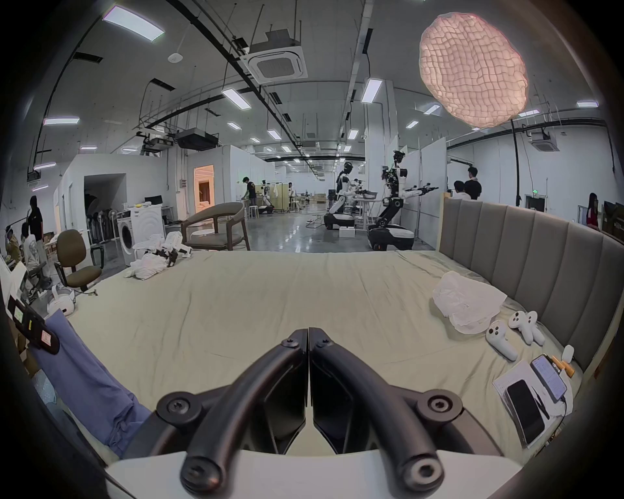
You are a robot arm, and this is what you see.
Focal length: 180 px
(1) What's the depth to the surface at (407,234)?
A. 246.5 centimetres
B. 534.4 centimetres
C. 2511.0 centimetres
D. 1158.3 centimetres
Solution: A.
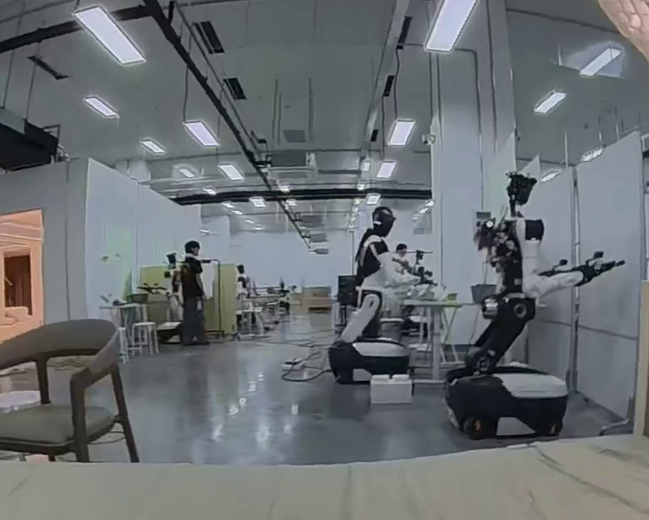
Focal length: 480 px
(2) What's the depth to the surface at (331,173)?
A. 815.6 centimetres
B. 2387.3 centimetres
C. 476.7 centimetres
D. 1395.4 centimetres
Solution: A.
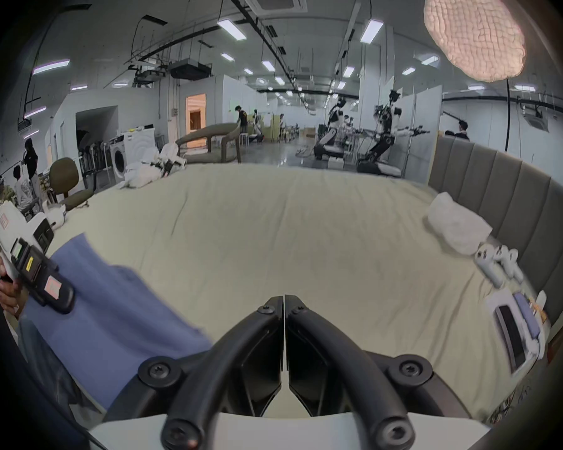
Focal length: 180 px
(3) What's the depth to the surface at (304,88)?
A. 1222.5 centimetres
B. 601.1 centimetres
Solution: B.
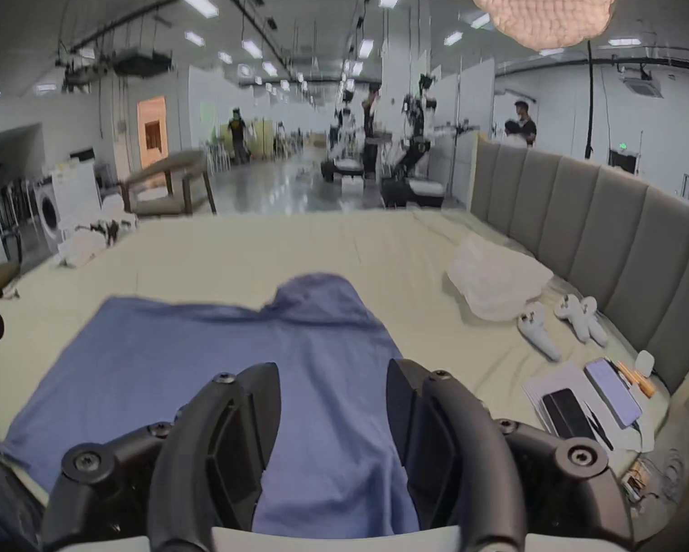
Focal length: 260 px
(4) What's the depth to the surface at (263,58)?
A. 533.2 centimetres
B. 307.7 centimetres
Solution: A.
